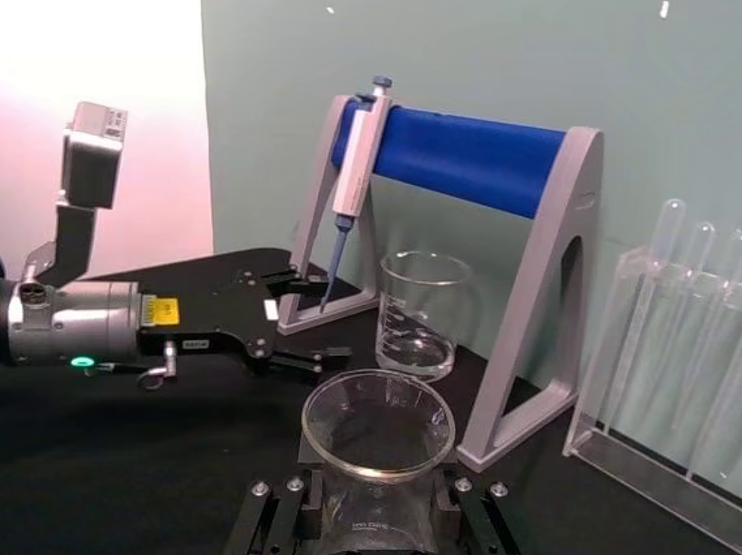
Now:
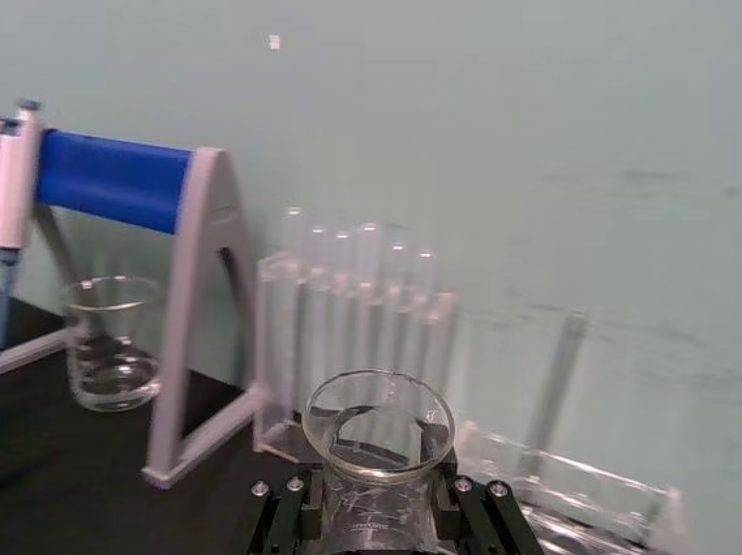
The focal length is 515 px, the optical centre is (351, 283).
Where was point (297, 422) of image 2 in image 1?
[601, 432]
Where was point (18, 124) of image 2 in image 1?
[374, 100]
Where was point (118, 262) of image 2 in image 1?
[414, 238]
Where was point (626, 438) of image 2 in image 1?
out of view
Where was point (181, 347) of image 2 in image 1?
[522, 334]
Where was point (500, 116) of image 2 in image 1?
out of view
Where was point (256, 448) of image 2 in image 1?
[564, 451]
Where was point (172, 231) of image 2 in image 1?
[532, 214]
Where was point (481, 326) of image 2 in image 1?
out of view
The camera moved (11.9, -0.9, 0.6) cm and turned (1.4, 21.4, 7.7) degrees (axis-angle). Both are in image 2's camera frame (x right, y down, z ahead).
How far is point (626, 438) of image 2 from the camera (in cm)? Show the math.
In image 1: out of view, so can't triangulate
Estimated depth ≈ 38.9 cm
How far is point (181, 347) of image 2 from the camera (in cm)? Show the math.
In image 1: (522, 334)
Lens distortion: small
Without the rotation = (522, 334) rotated by (-1.4, -21.4, -7.7) degrees = (330, 334)
Shift in x = 330 - 181 = 149 px
Pixels from centre = 330 - 351 = -21 px
Depth = (focal length · move right - pixels from centre · move ahead) / shift = (515 · 11.9 - (-21) · 0.6) / 149 = (6128.5 - (-12.6)) / 149 = 6141.1 / 149 = 41.2 cm
